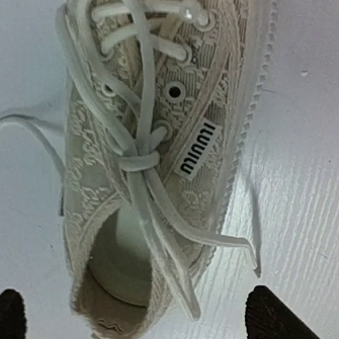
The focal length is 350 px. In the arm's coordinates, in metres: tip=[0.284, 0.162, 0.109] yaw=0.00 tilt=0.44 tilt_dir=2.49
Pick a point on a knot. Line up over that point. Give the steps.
Knot: at (143, 157)
Spot straight below the gripper: (182, 234)
Offset right in the image ≈ -0.014 m
Offset up in the image ≈ 0.033 m
Image right, in the arm's axes = (cos(yaw), sin(yaw)) = (cos(0.00), sin(0.00)) = (1.000, 0.000)
Image up, in the arm's axes = (-sin(yaw), cos(yaw)) = (0.000, 1.000)
Move = offset right * image right + offset up * image up = -0.014 * (1.000, 0.000) + 0.033 * (0.000, 1.000) = (-0.014, 0.033) m
Goal = tip + move = (0.284, 0.162) + (-0.014, 0.033) = (0.270, 0.195) m
Distance to move = sqrt((-0.014)^2 + 0.033^2) = 0.036 m
Lined up to begin with (within 0.02 m)? 0.036 >= 0.02, so no
